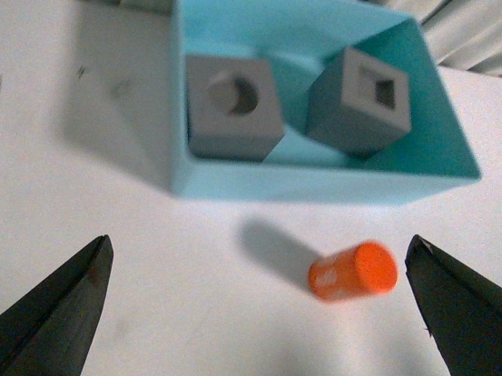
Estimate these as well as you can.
Prompt: Where would the orange cylinder at (352,271) land, bottom or top, once the image is given a quarter-turn clockwise?
Response: bottom

Prompt: After a left-right flip of the picture, where would the round-recess gray cube at (212,125) sit relative to the orange cylinder at (352,271): left or right?
Response: right

Prompt: Filling the blank in 'the round-recess gray cube at (212,125) is to the ___ of the square-recess gray cube at (337,122)', which word makes it false, right or left?
Response: right

Prompt: Suppose you tipped the photo onto its side so its top edge faced right. Which of the square-recess gray cube at (337,122) or the orange cylinder at (352,271) would sit nearer the right edge?
Response: the square-recess gray cube

Prompt: Reading the photo as a north-up map, which of the orange cylinder at (352,271) or the square-recess gray cube at (337,122) would you reach first when walking in from its southern edge?
Response: the orange cylinder

